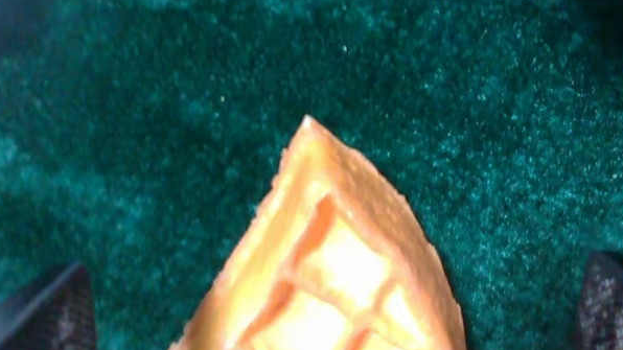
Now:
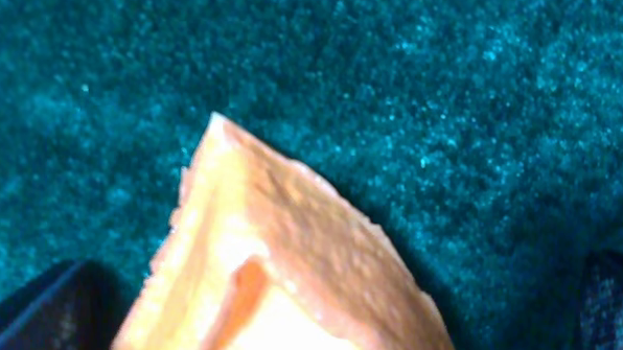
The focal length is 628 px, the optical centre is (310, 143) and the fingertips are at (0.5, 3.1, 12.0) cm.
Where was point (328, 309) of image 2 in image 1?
[370, 231]
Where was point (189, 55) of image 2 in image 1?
[288, 83]
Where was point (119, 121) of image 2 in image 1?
[239, 122]
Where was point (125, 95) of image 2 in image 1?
[246, 106]
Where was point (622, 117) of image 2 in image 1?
[569, 144]
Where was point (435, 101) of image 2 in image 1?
[444, 124]
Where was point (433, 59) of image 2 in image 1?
[444, 96]
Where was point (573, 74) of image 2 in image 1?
[537, 113]
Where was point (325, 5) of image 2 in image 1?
[377, 57]
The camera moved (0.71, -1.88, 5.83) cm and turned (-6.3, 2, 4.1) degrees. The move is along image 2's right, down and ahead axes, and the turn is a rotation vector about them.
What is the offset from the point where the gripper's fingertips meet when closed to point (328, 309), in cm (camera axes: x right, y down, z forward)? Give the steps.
In image 1: (370, 231)
Lens distortion: small
With the camera's turn undone = (370, 231) rotated by (6.3, -2, -4.1) degrees = (351, 158)
Parallax in y = 158 − 309 = -151 px
Pixels from centre = 158 − 143 = 15 px
Depth = (focal length × move down − pixels from centre × move ahead) ÷ parallax = (628 × (-1.88) − 15 × 5.83) ÷ (-151) = (-1180.64 − 87.45) ÷ (-151) = -1268.09 ÷ (-151) = 8.4 cm
Right of the camera = (x − centre x) × depth ÷ focal length = (328 − 310) × 8.4 ÷ 628 = 0.2 cm
Down from the camera = (y − centre y) × depth ÷ focal length = (309 − 143) × 8.4 ÷ 628 = 2.2 cm
Offset = (right, down, depth) − fingertips = (0.2, 2.2, 8.4) − (0.5, 3.1, 12.0) = (-0.3, -0.9, -3.6) cm
Between the fingers? no
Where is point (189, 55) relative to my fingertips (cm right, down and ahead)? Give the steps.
In image 1: (288, 83)
Lens distortion: small
With the camera's turn undone = (288, 83) rotated by (6.3, -2, -4.1) degrees = (259, 15)
Parallax in x = 259 − 189 = 70 px
Pixels from centre = 259 − 310 = -51 px
Depth = (focal length × move right − pixels from centre × move ahead) ÷ parallax = (628 × 0.71 − (-51) × 5.83) ÷ 70 = (445.88 − (-297.33)) ÷ 70 = 743.21 ÷ 70 = 10.6 cm
Right of the camera = (x − centre x) × depth ÷ focal length = (189 − 310) × 10.6 ÷ 628 = -2.0 cm
Down from the camera = (y − centre y) × depth ÷ focal length = (55 − 143) × 10.6 ÷ 628 = -1.5 cm
Offset = (right, down, depth) − fingertips = (-2.0, -1.5, 10.6) − (0.5, 3.1, 12.0) = (-2.5, -4.6, -1.4) cm
Between the fingers? no
